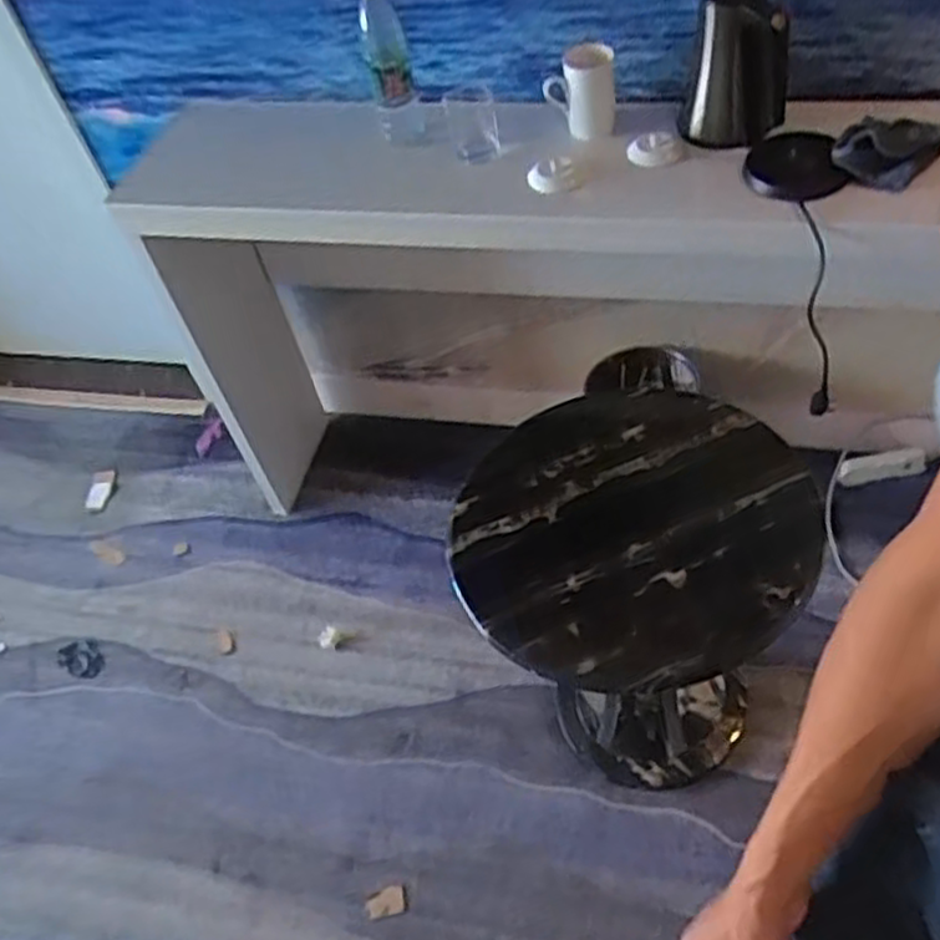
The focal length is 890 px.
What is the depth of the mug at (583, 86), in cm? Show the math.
Opposite edges: (582, 42), (582, 142)
Actual span: about 14.1 cm
Span in the image = 142 - 42 = 100 px
Distance = focal length * actual span / span in the image = 890 * 14.1 / 100 = 125.5 cm
